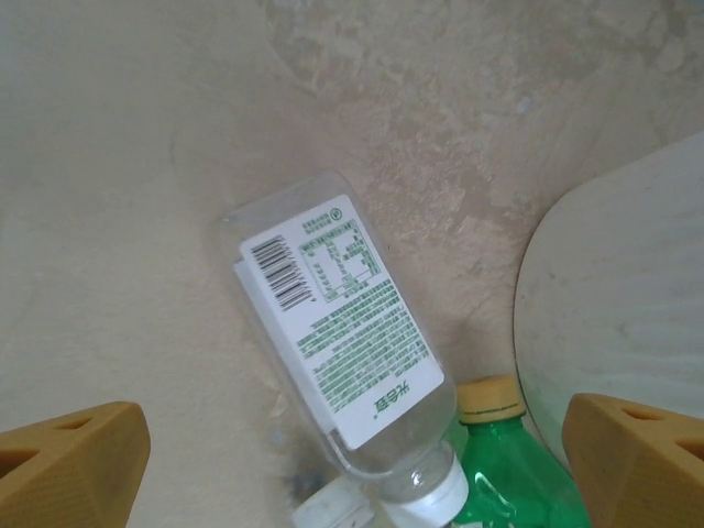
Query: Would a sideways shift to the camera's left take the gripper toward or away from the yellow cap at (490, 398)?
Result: away from
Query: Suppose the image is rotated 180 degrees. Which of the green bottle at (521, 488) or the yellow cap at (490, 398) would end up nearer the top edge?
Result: the green bottle
